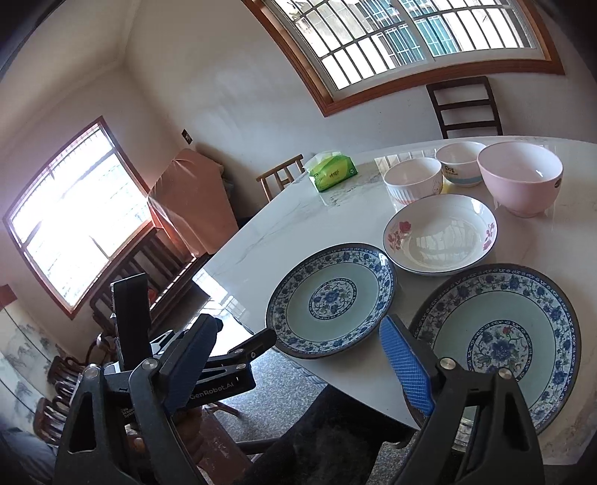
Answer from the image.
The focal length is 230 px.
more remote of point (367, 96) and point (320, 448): Point (367, 96).
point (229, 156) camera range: 2.160 metres.
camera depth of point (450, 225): 0.295 metres.
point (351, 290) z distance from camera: 0.308 metres.
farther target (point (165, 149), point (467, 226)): Point (165, 149).
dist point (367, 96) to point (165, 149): 2.638 metres.
